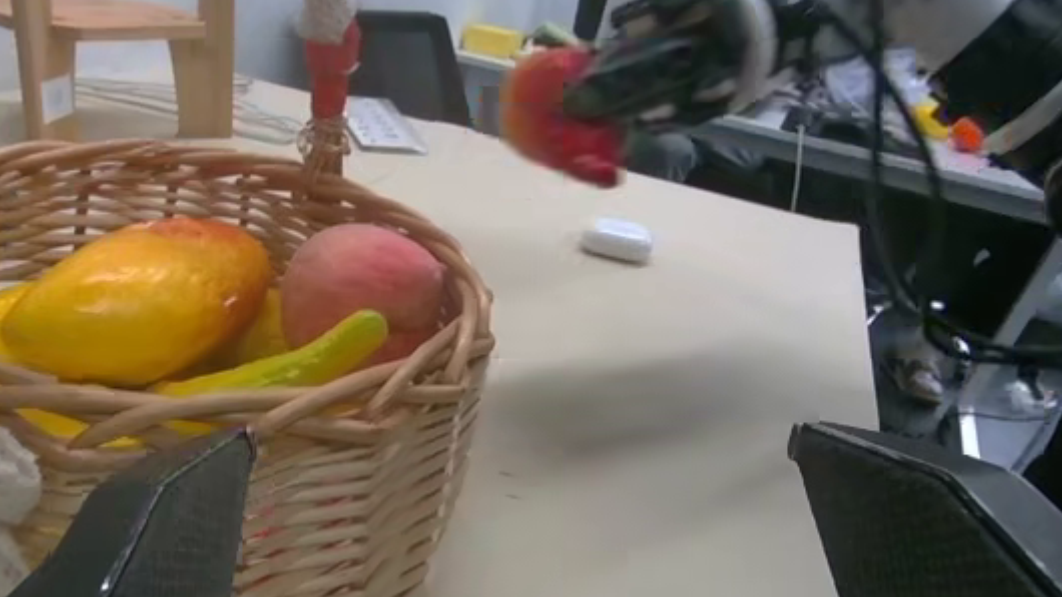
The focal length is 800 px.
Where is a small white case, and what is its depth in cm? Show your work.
Location: (616, 241)
Edge pixels: (584, 231), (652, 248)
Size in pixels = sqrt((652 - 584)^2 + (248 - 231)^2) = 70 px
True size ≈ 5.2 cm
Depth = focal length * true size / size in pixels = 800 * 5.2 / 70 = 59.4 cm
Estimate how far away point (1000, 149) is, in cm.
37.6
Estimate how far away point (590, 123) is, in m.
0.328
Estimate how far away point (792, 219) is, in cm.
75.9
